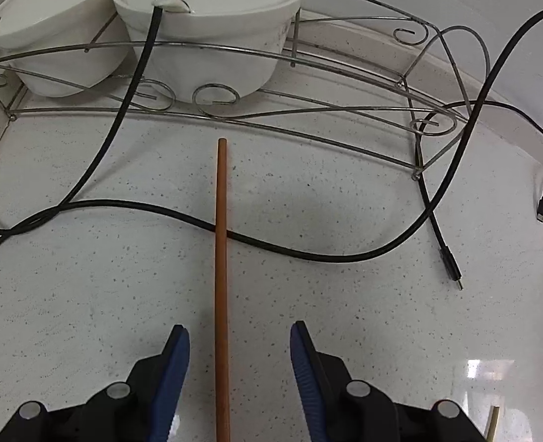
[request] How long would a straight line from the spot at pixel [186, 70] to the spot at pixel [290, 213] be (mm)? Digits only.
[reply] 96
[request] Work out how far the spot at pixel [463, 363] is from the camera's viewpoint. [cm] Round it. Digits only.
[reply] 16
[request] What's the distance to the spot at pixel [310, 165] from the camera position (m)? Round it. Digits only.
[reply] 0.19
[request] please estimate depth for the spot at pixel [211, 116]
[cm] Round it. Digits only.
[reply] 18
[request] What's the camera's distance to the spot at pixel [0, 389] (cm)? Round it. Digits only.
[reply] 10
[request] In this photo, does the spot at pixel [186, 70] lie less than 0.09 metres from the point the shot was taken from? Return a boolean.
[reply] False
